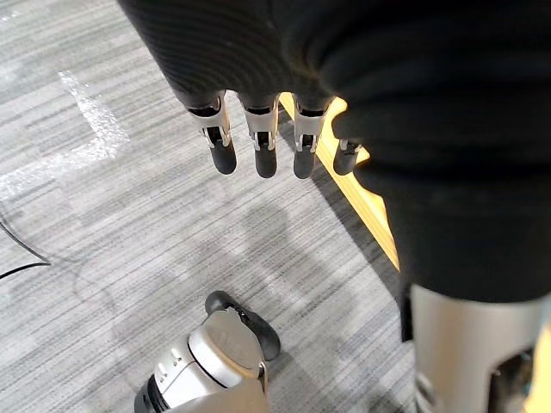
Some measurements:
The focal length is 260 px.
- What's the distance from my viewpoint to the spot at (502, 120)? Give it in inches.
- 1.7 in.
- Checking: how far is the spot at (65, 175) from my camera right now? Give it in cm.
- I'd estimate 54.4 cm.
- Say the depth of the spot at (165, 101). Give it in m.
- It's roughly 0.617 m from the lens.
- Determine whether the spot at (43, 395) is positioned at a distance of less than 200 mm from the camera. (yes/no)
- No.
